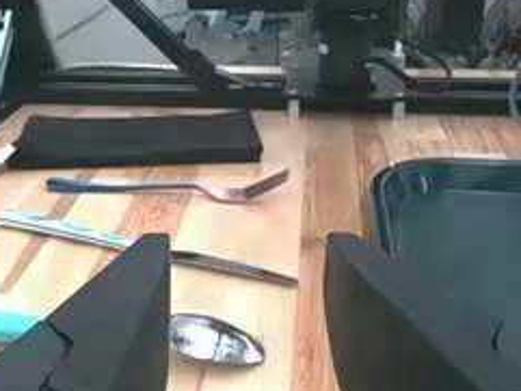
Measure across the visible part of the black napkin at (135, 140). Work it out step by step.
Physical span ≈ 22.4 cm
Opposite edges: (15, 143), (257, 138)
Apparent span = √((257 − 15)² + (143 − 138)²) = 242 px
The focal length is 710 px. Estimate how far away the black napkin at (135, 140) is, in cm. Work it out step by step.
Distance from the camera = focal length × physical span ÷ apparent span = 710 × 22.4 ÷ 242 = 65.7 cm
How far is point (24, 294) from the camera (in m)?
0.43
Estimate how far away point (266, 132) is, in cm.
68.1
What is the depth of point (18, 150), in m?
0.63
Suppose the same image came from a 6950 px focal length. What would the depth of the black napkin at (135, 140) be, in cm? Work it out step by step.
Distance from the camera = focal length × physical span ÷ apparent span = 6950 × 22.4 ÷ 242 = 643.3 cm
